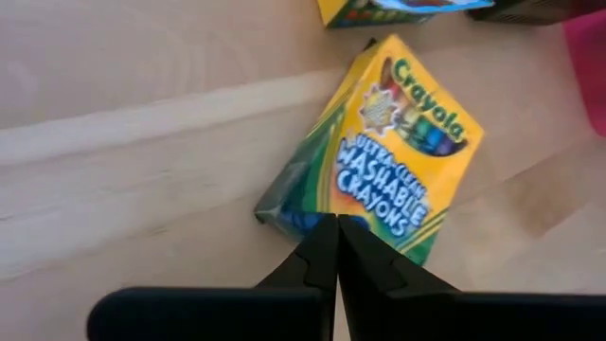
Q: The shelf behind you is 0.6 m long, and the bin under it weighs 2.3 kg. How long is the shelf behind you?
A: The shelf behind you is 0.6 m long.
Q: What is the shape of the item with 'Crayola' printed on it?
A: It is a rectangular box.
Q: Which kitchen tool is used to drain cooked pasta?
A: A colander
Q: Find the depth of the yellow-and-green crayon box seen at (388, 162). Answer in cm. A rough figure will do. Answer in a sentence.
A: The distance from the camera to the yellow-and-green crayon box seen at (388, 162) comes out to 12 centimetres.
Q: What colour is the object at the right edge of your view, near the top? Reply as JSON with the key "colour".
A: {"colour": "pink"}
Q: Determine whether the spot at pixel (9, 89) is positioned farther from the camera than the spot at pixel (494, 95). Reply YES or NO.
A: NO
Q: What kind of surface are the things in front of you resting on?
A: A light wooden surface
